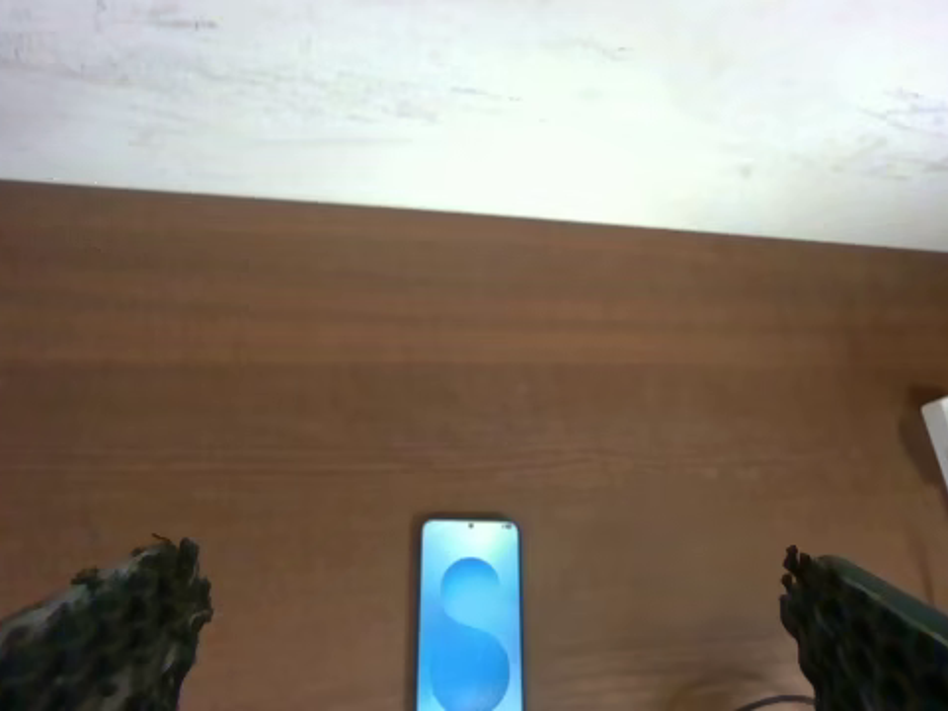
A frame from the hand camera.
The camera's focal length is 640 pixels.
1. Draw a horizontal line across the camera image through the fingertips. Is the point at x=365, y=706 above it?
no
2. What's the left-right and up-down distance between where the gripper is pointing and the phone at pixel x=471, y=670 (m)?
left: 0.025; down: 0.314
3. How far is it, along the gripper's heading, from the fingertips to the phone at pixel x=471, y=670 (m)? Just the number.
0.229
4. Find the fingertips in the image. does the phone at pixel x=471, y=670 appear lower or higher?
lower
